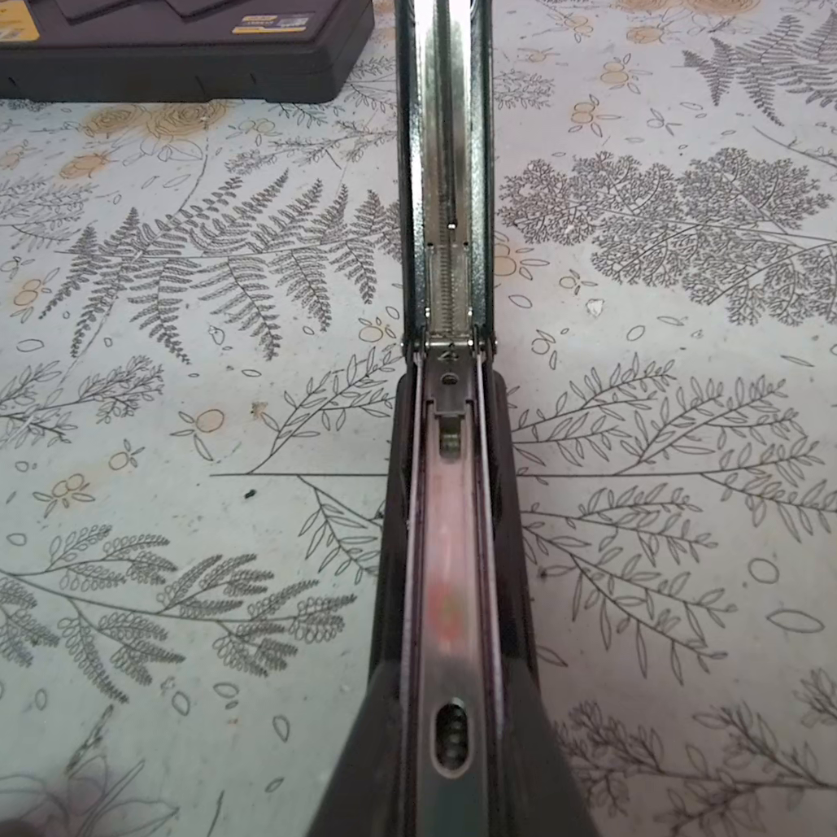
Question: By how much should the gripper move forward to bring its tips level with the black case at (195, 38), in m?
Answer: approximately 0.253 m

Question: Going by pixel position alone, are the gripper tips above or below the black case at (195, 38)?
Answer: below

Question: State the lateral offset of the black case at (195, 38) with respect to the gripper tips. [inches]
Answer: 4.9 in to the left

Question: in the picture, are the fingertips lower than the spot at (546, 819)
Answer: no

